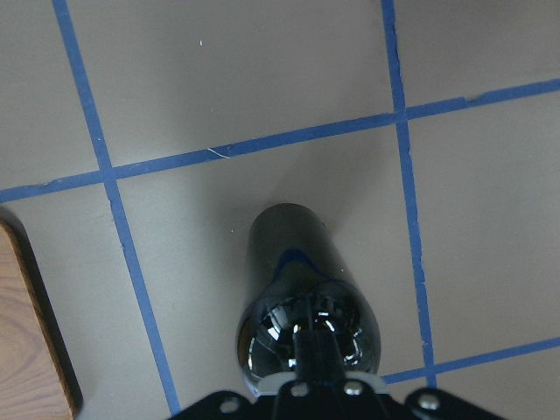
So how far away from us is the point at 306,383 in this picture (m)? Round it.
0.12
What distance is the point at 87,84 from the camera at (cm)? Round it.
31
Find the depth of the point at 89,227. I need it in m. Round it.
0.33
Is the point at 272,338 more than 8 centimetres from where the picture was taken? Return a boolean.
true
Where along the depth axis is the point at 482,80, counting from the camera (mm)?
326
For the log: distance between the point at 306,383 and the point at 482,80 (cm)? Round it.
30
